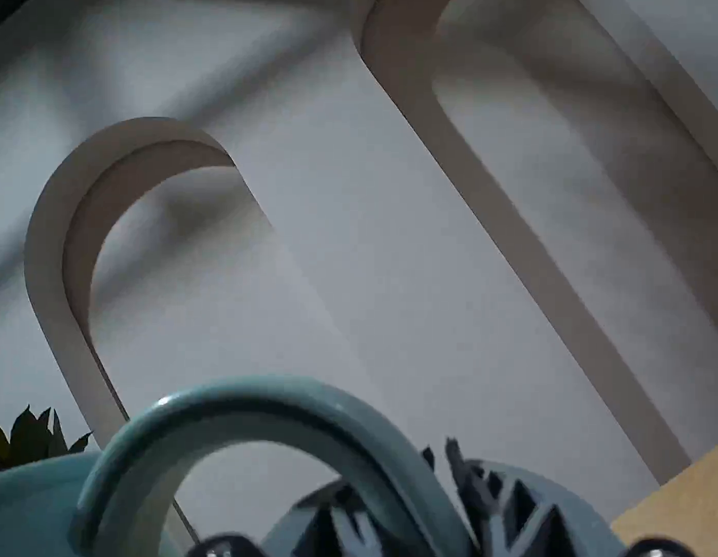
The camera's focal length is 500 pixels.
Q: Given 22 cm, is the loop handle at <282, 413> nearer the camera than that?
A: yes
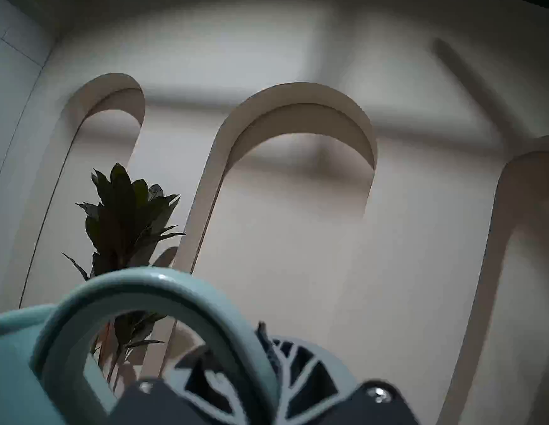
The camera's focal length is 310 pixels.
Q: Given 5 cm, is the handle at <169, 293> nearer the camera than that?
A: no
